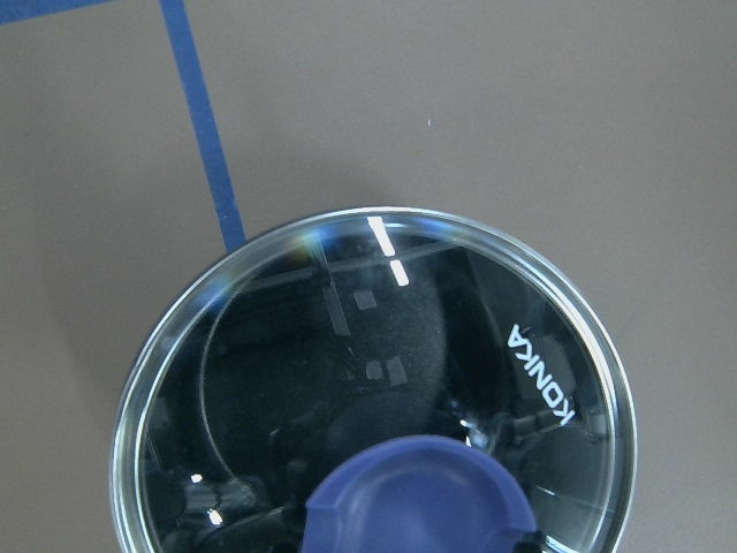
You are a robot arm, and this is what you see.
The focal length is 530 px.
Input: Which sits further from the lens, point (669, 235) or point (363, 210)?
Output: point (669, 235)
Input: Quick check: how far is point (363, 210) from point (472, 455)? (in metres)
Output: 0.100 metres
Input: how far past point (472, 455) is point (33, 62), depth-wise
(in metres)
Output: 0.083 metres
